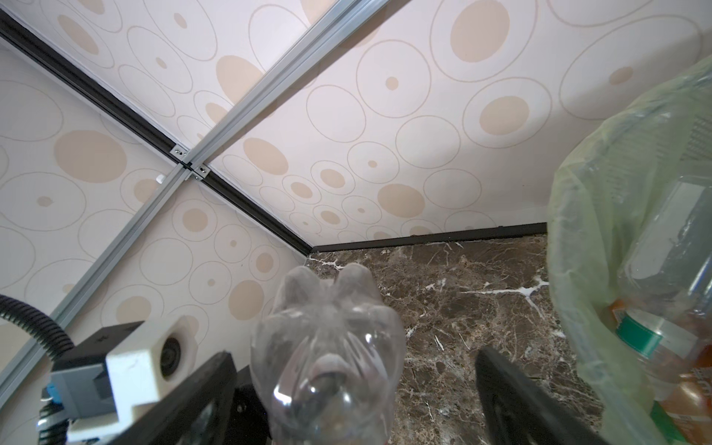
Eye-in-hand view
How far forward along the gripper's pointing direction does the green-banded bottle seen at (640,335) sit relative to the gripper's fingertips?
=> 69 millimetres
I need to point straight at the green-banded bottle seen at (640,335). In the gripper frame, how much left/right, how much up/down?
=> right 220 millimetres / down 72 millimetres
